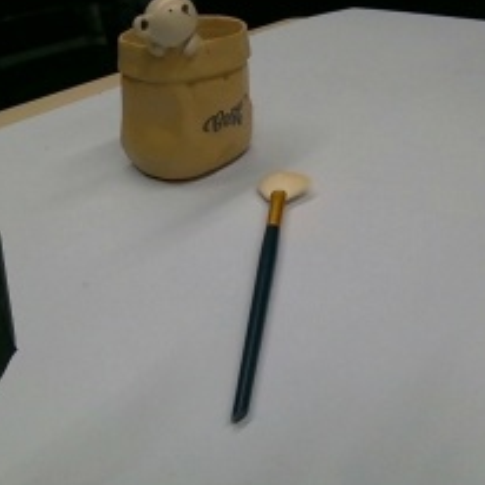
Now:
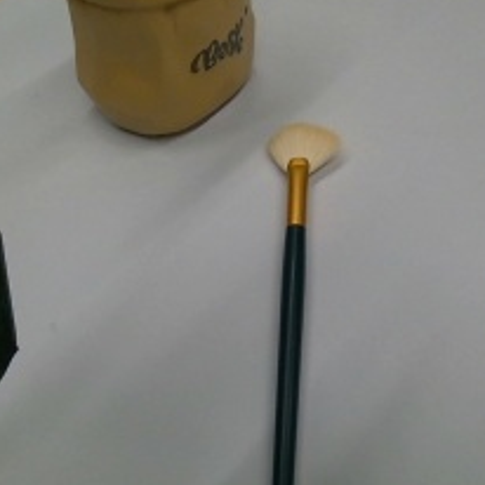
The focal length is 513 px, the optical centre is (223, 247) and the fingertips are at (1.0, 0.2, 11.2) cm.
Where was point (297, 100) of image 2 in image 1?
[282, 162]
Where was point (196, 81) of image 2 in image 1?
[206, 138]
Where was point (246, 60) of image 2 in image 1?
[244, 132]
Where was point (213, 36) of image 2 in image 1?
[220, 107]
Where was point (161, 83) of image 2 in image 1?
[180, 135]
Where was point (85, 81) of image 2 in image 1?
[126, 138]
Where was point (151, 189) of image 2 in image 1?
[162, 215]
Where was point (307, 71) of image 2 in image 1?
[291, 147]
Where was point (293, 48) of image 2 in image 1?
[282, 134]
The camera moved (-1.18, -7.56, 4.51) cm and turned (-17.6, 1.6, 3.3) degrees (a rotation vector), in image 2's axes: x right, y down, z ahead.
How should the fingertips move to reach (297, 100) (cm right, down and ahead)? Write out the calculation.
Match in image 1: (282, 162)
Lens distortion: small
Corrected for the turn = (282, 162) rotated by (17.6, -1.6, -3.3) degrees = (263, -17)
Shift in y = -17 − 100 = -117 px
Pixels from centre = -17 − 247 = -264 px
Depth = (focal length × move down − pixels from centre × move ahead) ÷ shift = (513 × (-7.56) − (-264) × 4.51) ÷ (-117) = (-3878.28 − (-1190.64)) ÷ (-117) = -2687.64 ÷ (-117) = 23.0 cm
Right of the camera = (x − centre x) × depth ÷ focal length = (297 − 223) × 23.0 ÷ 513 = 3.3 cm
Down from the camera = (y − centre y) × depth ÷ focal length = (100 − 247) × 23.0 ÷ 513 = -6.6 cm
Offset = (right, down, depth) − fingertips = (3.3, -6.6, 23.0) − (1.0, 0.2, 11.2) = (2.3, -6.8, 11.8) cm
Between the fingers? no
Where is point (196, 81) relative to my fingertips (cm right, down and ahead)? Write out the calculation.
Match in image 1: (206, 138)
Lens distortion: small
Corrected for the turn = (206, 138) rotated by (17.6, -1.6, -3.3) degrees = (177, -43)
Shift in y = -43 − 81 = -124 px
Pixels from centre = -43 − 247 = -290 px
Depth = (focal length × move down − pixels from centre × move ahead) ÷ shift = (513 × (-7.56) − (-290) × 4.51) ÷ (-124) = (-3878.28 − (-1307.9)) ÷ (-124) = -2570.38 ÷ (-124) = 20.7 cm
Right of the camera = (x − centre x) × depth ÷ focal length = (196 − 223) × 20.7 ÷ 513 = -1.1 cm
Down from the camera = (y − centre y) × depth ÷ focal length = (81 − 247) × 20.7 ÷ 513 = -6.7 cm
Offset = (right, down, depth) − fingertips = (-1.1, -6.7, 20.7) − (1.0, 0.2, 11.2) = (-2.1, -6.9, 9.5) cm
Between the fingers? no
